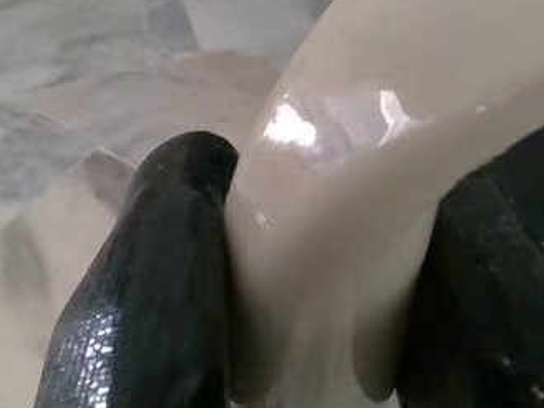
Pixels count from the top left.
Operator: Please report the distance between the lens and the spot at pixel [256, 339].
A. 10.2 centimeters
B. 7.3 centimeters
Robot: B
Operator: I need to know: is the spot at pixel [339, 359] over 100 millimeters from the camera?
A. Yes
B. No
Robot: B
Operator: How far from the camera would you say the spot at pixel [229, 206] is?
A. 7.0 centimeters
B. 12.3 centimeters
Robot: A
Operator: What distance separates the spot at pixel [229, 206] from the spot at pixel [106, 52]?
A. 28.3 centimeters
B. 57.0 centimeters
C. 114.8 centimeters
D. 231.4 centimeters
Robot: C
